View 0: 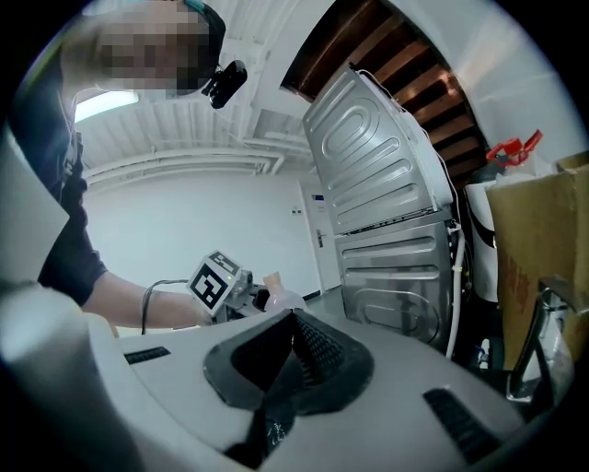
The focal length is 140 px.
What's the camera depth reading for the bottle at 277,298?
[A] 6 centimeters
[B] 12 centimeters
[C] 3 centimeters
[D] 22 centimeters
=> D
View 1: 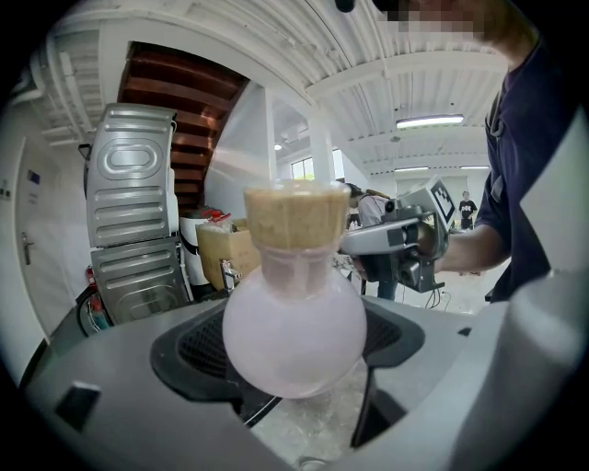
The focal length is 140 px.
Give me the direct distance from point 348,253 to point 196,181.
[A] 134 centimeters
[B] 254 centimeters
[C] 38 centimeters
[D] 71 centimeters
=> B
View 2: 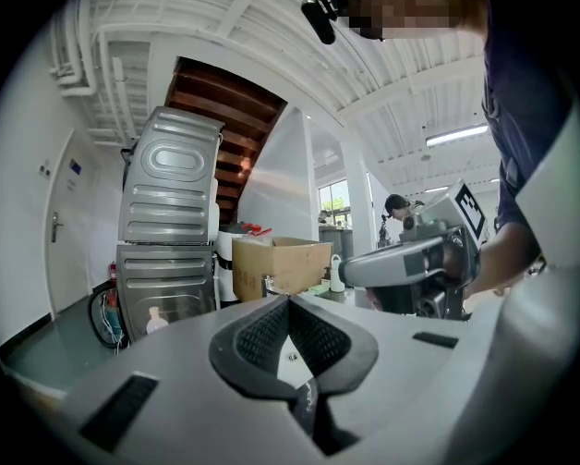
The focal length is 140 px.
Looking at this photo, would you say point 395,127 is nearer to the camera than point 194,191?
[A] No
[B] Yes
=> A
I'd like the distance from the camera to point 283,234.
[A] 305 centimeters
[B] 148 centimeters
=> B
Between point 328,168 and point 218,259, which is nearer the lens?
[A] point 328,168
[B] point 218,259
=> B
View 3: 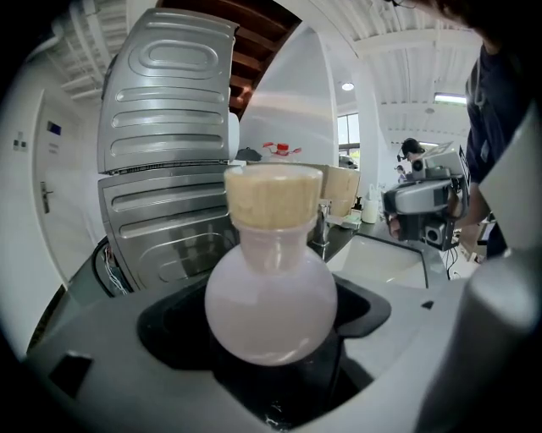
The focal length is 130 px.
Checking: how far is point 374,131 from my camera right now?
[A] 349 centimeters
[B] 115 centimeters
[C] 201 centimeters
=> B
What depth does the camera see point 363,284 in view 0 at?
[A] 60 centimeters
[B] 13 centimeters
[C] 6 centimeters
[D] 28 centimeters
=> A
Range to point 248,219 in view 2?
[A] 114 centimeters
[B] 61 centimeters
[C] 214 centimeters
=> C
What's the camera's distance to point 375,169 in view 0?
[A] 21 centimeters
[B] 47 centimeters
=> B
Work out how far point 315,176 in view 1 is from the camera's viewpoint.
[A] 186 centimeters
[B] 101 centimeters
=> A
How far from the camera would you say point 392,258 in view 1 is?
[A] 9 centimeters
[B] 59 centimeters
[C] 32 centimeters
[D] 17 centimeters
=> D
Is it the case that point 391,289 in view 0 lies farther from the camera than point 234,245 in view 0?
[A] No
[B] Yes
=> A
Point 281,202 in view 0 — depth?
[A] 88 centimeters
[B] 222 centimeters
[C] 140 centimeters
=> B
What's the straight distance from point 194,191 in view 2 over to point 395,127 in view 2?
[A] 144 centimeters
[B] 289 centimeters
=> B
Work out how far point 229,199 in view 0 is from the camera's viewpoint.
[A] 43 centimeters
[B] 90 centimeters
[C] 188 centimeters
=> C
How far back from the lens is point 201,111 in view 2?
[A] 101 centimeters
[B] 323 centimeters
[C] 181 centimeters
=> A
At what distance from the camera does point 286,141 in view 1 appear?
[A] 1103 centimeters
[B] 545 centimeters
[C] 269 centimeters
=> C
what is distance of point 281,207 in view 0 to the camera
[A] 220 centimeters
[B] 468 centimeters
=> A
